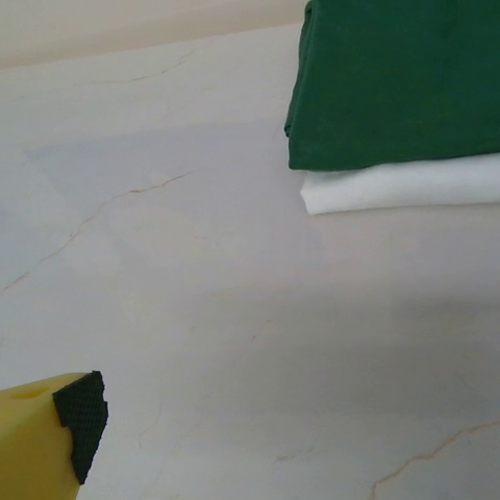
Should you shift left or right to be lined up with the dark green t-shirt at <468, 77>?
Right.
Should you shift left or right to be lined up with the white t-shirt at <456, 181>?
Right.
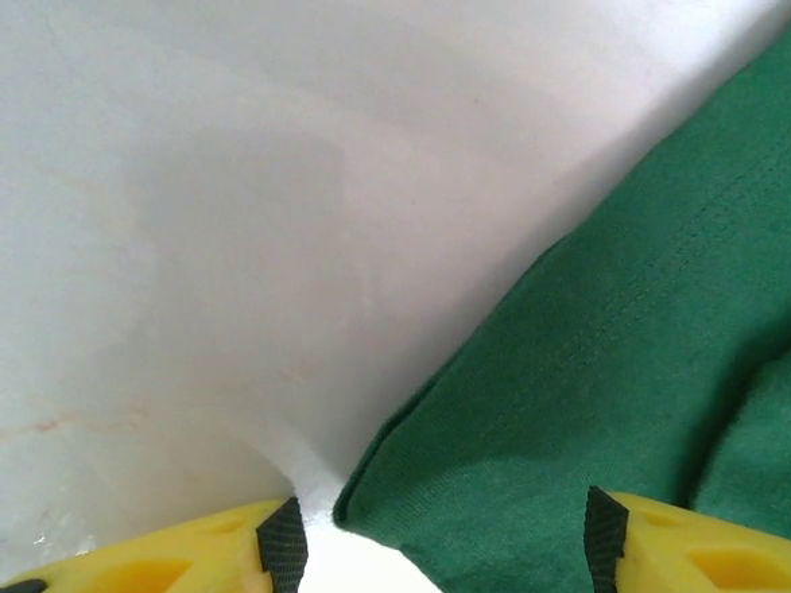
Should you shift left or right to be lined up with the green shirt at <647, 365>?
Right.
